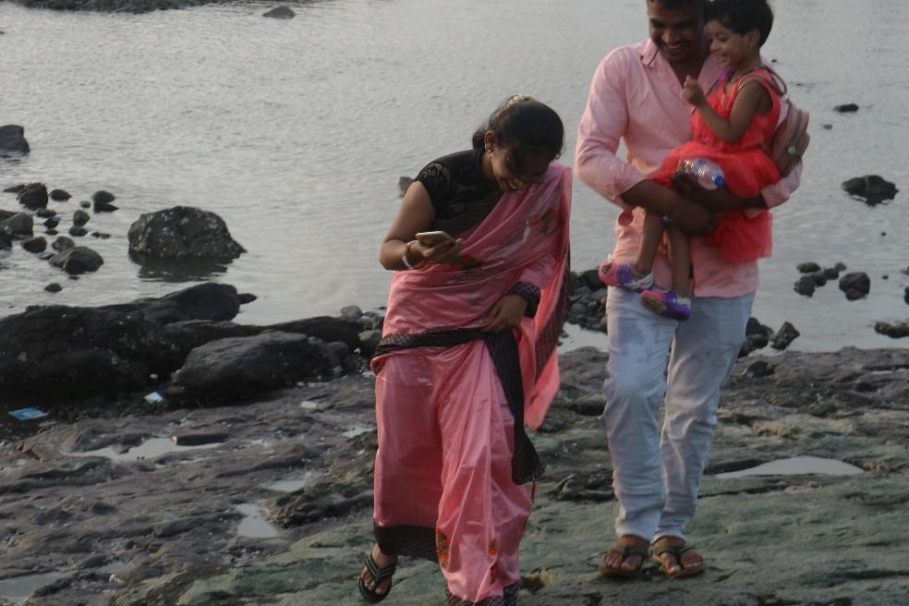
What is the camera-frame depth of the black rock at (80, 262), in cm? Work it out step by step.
Opposite edges: (52, 265), (101, 255)
True span parallel to the image plane ≈ 35.6 cm
Span in pixels = √((101 − 52)² + (265 − 255)²) = 50 px
Focal length ≈ 1470 px
Distance = focal length × true span / span in pixels = 1470 × 35.6 / 50 = 1046.6 cm
